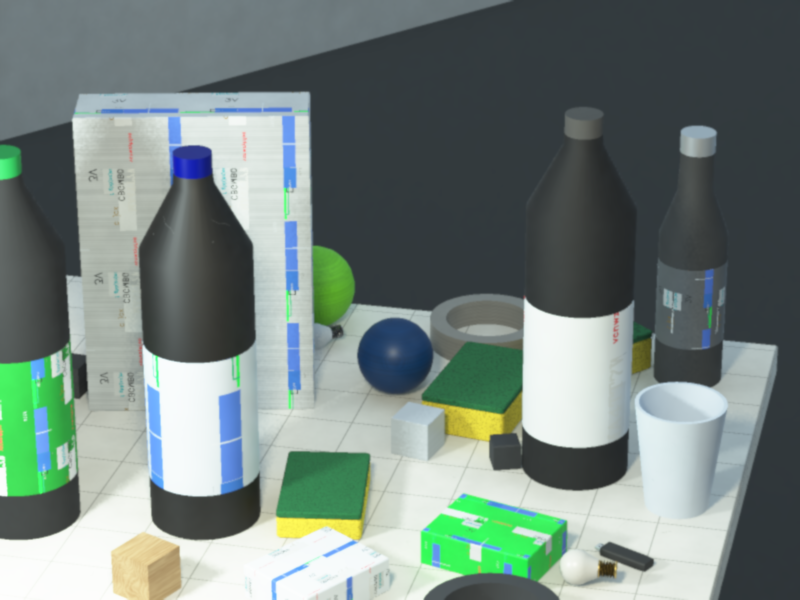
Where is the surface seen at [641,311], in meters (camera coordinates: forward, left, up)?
(4.343, -0.394, -0.019)

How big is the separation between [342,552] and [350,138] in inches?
121.08

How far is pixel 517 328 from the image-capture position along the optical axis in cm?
244.8

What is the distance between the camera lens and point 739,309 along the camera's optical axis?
171.23 inches

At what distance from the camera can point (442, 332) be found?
238.8 cm

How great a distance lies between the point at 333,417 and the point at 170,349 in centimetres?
29.0

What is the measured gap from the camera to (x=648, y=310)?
14.261 ft

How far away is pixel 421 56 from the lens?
215.76 inches

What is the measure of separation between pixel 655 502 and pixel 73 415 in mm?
468

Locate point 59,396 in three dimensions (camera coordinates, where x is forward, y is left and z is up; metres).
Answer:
(2.067, 0.264, -0.075)

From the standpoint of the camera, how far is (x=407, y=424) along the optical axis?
7.250 feet

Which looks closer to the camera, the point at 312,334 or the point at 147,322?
the point at 147,322

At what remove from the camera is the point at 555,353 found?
6.965ft

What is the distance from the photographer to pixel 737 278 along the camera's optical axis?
4.462 metres

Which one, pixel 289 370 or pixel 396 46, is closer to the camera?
pixel 289 370

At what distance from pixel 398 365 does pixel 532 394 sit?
175mm

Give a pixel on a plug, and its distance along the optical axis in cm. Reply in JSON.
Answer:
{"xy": [625, 556], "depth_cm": 205.7}

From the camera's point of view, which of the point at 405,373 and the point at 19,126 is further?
the point at 19,126
